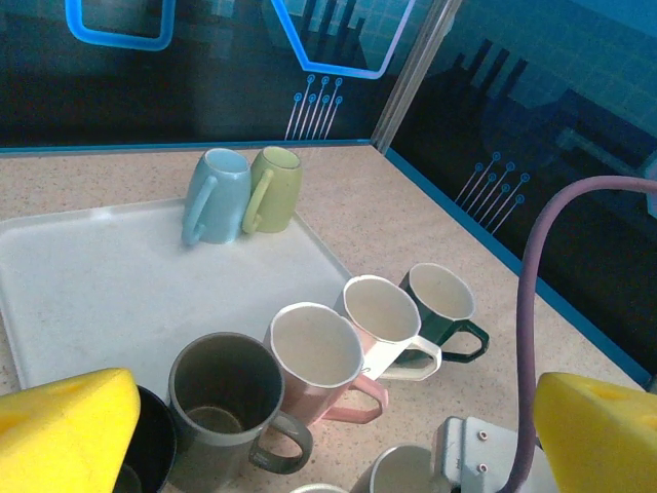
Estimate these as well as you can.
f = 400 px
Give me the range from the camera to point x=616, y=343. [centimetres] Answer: 70.9 cm
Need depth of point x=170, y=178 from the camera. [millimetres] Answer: 603 mm
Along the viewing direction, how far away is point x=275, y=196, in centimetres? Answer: 54.4 cm
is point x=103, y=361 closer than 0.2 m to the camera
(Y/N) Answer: N
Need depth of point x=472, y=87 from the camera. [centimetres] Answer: 82.4 cm
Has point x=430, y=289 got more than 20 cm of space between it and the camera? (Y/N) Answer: Y
